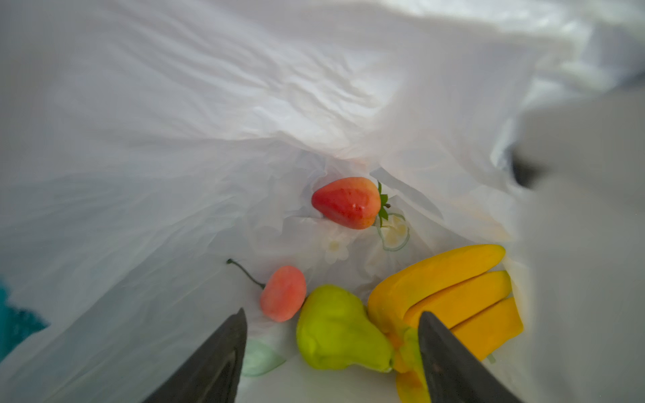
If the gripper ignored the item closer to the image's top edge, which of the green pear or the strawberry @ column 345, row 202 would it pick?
the green pear
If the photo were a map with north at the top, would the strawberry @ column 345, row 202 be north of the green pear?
yes
